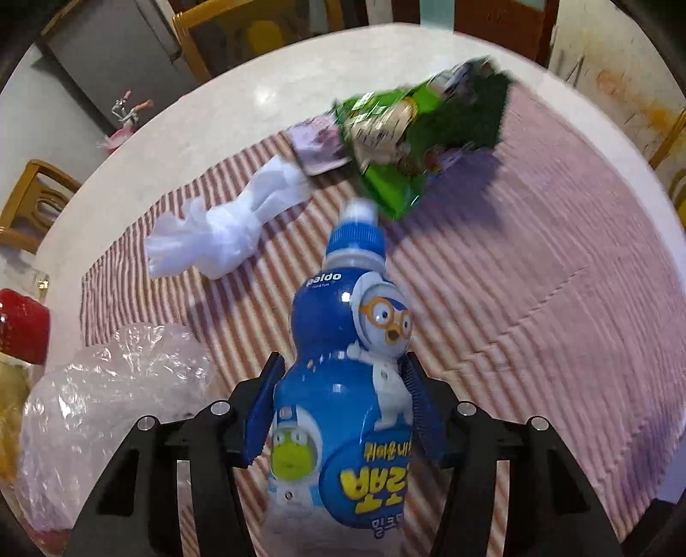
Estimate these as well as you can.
Operator: the camera and the purple packet seen at column 317, row 146 less than 9 cm apart? True or false?
Robot: false
Operator: Given the green snack wrapper seen at column 412, row 142 and the surface at column 274, row 498, return the one farther from the camera.
Robot: green snack wrapper seen at column 412, row 142
Operator: In this image, which is closer: the striped cloth seen at column 515, row 300 or the blue drink bottle seen at column 343, row 309?
Robot: blue drink bottle
Operator: Which is nearest the camera out of the surface at column 488, row 95 and the crumpled white tissue seen at column 223, row 232?
Robot: surface at column 488, row 95
Operator: distance camera the surface at column 248, row 400
Answer in cm. Number only.
Robot: 8.3
